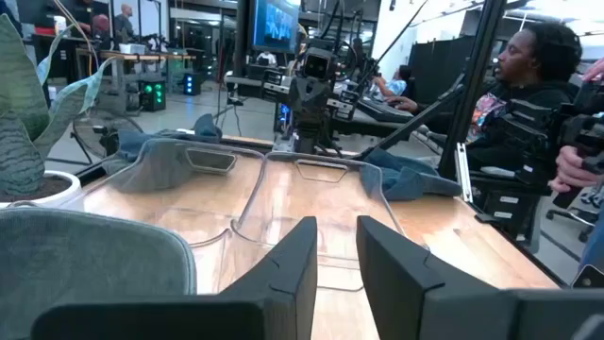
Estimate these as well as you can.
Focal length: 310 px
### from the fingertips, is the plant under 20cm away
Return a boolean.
false

